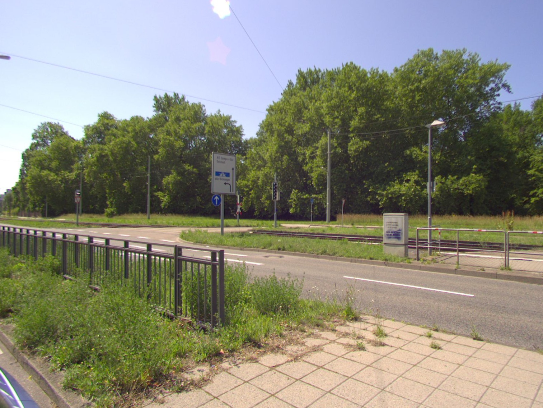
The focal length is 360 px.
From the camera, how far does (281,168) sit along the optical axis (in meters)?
53.9

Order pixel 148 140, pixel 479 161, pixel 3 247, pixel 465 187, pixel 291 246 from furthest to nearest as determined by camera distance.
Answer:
1. pixel 148 140
2. pixel 479 161
3. pixel 465 187
4. pixel 291 246
5. pixel 3 247

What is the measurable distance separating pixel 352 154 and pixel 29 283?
134ft

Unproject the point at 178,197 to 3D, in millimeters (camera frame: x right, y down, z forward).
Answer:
(-18057, -1234, 70980)

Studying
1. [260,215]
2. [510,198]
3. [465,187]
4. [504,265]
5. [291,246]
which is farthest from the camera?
[260,215]

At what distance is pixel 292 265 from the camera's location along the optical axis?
36.6ft

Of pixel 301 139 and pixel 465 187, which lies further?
pixel 301 139

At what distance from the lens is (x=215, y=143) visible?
242ft

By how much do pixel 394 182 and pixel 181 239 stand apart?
3205 cm

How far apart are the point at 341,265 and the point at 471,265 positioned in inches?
151

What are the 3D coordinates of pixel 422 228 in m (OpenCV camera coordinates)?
(4.87, 0.76, 11.23)

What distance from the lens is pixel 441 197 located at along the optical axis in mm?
41552

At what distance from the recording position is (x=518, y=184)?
43075mm

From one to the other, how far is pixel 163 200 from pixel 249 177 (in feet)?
68.3

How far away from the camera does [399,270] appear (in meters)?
10.2

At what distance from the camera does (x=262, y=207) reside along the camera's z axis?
2313 inches

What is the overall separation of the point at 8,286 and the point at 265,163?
5403 centimetres

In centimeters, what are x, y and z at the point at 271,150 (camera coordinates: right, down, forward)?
(1, -801, 5532)

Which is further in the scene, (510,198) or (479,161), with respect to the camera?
(510,198)

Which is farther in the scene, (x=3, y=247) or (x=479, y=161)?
(x=479, y=161)

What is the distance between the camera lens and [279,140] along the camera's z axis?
54670mm

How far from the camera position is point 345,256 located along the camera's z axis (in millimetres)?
12423

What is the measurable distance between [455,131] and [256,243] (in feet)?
128
